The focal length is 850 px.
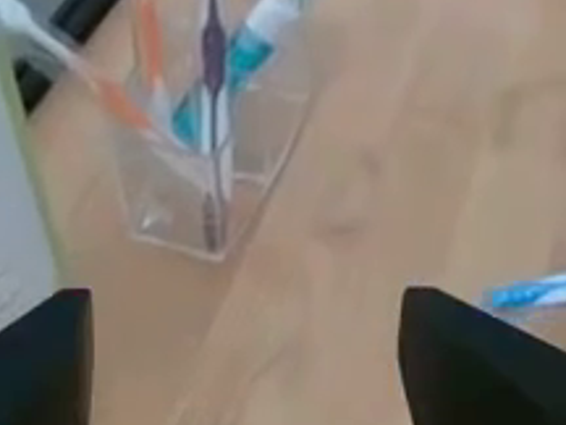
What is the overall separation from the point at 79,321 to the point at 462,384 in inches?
1.63

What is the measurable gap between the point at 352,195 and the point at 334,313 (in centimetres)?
7.5

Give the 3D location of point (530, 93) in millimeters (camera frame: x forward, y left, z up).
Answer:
(508, -140, 69)

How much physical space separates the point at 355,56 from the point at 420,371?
44.2cm

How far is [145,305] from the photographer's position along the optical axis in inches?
16.27

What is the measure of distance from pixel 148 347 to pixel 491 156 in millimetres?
214

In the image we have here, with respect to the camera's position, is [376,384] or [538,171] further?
[538,171]

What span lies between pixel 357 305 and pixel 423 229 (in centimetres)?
5.8

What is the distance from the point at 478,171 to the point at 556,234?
0.052m

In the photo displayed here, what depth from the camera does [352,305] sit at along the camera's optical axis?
1.365 ft

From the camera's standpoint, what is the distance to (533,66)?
52.3 cm

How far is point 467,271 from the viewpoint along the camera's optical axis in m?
0.430

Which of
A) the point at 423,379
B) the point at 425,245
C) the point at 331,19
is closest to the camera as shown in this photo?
the point at 423,379

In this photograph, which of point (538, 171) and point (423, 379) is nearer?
point (423, 379)

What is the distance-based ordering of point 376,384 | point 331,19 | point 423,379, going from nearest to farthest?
point 423,379
point 376,384
point 331,19

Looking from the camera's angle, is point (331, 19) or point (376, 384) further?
point (331, 19)

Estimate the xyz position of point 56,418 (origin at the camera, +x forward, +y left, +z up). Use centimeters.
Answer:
(8.3, 2.3, -2.0)

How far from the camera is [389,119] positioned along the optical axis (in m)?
0.496

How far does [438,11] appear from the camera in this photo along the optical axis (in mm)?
556

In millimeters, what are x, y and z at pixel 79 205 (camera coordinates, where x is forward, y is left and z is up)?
(452, 111, 4)

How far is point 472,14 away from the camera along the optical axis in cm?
55.4

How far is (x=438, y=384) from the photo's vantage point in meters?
0.098

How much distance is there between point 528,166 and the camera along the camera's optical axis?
47.3cm
